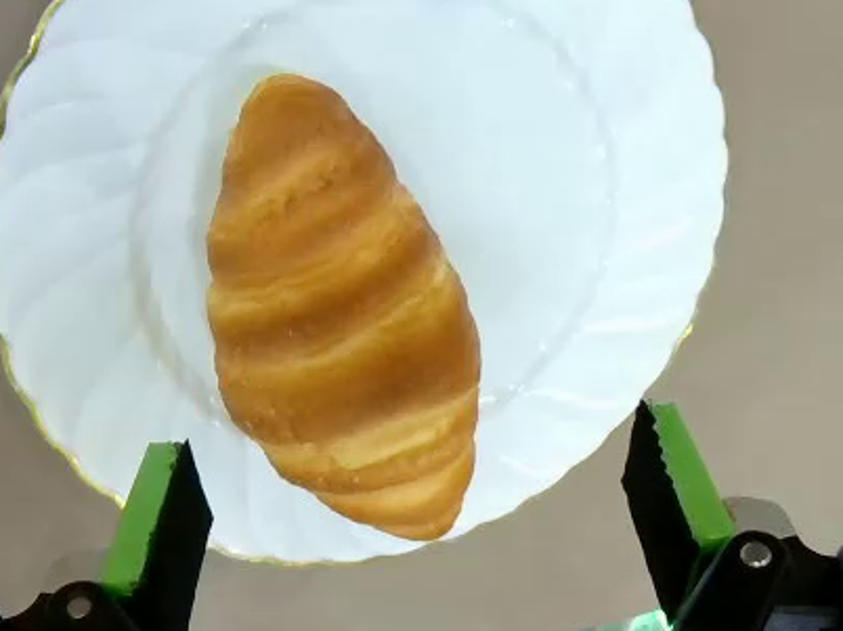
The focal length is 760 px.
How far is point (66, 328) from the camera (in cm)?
19.1
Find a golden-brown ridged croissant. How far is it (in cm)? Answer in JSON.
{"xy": [340, 307], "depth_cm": 17.8}
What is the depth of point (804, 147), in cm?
25.8
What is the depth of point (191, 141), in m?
0.19
